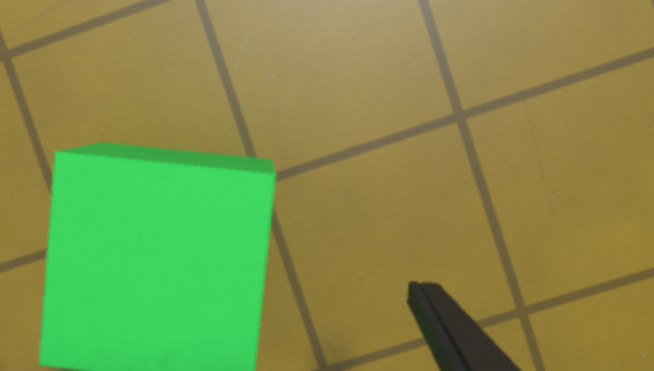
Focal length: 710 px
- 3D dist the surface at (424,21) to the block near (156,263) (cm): 10
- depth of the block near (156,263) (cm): 16
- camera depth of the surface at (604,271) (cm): 22
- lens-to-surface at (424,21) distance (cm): 21
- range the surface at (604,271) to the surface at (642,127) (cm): 4
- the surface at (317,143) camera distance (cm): 21
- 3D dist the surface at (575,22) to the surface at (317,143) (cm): 8
